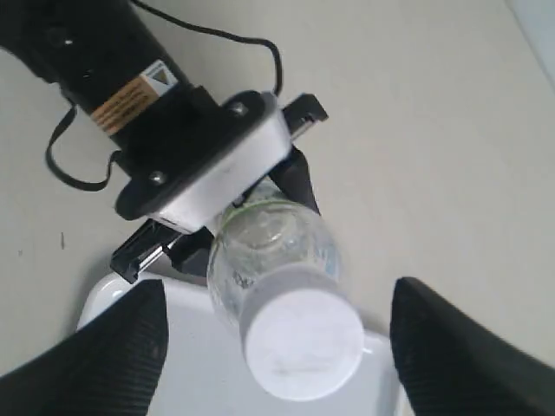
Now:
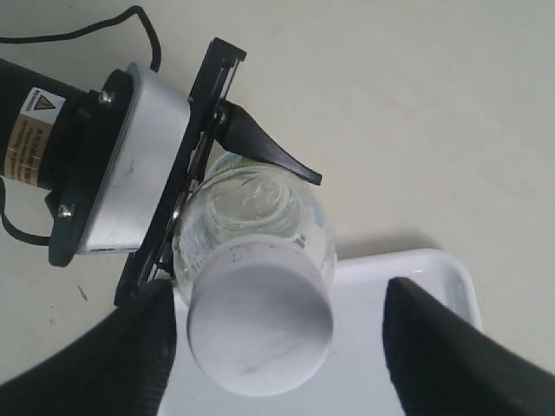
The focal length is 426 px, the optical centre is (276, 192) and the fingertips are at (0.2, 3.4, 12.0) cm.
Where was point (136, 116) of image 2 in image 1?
[255, 135]
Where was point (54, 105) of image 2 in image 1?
[167, 82]
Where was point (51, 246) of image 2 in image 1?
[126, 198]
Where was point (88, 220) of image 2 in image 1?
[166, 191]
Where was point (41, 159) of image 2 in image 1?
[134, 117]
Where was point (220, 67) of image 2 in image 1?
[301, 116]
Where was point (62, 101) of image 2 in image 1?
[174, 82]
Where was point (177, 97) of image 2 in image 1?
[284, 133]
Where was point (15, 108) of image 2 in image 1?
[135, 68]
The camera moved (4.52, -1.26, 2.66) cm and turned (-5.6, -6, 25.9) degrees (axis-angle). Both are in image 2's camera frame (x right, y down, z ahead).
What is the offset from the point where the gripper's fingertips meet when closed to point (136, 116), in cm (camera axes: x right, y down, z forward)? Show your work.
In image 1: (255, 135)
Lens distortion: small
Corrected for the turn = (255, 135) rotated by (5.6, 6, -25.9) degrees = (266, 99)
Disparity in x = 266 − 136 = 130 px
Pixels from centre = 266 − 276 = -10 px
Depth = (focal length × move right − pixels from centre × move ahead) / disparity = (426 × 4.52 − (-10) × 2.66) / 130 = (1925.52 − (-26.6)) / 130 = 1952.12 / 130 = 15.0 cm
Right of the camera = (x − centre x) × depth / focal length = (136 − 276) × 15.0 / 426 = -4.9 cm
Down from the camera = (y − centre y) × depth / focal length = (116 − 192) × 15.0 / 426 = -2.7 cm
Offset = (right, down, depth) − fingertips = (-4.9, -2.7, 15.0) − (0.2, 3.4, 12.0) = (-5.1, -6.1, 3.0) cm
Between the fingers? no
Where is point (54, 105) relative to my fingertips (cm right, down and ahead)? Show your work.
In image 1: (167, 82)
Lens distortion: small
Corrected for the turn = (167, 82) rotated by (5.6, 6, -25.9) degrees = (164, 91)
Disparity in x = 164 − 54 = 110 px
Pixels from centre = 164 − 276 = -112 px
Depth = (focal length × move right − pixels from centre × move ahead) / disparity = (426 × 4.52 − (-112) × 2.66) / 110 = (1925.52 − (-297.92)) / 110 = 2223.44 / 110 = 20.2 cm
Right of the camera ≈ -10.3 cm
Down from the camera ≈ -4.1 cm
Offset = (right, down, depth) − fingertips = (-10.3, -4.1, 20.2) − (0.2, 3.4, 12.0) = (-10.5, -7.5, 8.2) cm
Between the fingers? no
